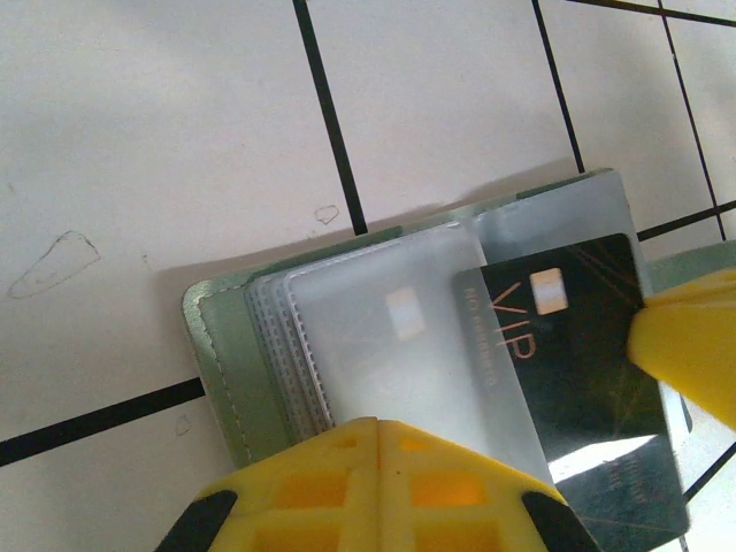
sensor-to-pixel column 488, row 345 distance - 11.5 cm
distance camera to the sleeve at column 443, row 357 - 10.8 cm
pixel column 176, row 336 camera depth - 9.0 cm
